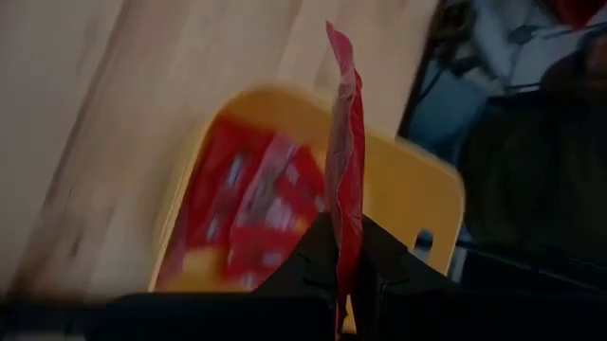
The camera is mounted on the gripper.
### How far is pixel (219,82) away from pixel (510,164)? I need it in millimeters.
675 mm

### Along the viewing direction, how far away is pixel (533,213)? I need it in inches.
25.7 in

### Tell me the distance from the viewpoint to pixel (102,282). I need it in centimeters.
25.3 cm

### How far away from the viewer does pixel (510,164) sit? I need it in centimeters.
68.3 cm

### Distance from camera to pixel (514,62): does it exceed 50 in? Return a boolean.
True

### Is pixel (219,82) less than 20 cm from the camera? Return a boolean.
False

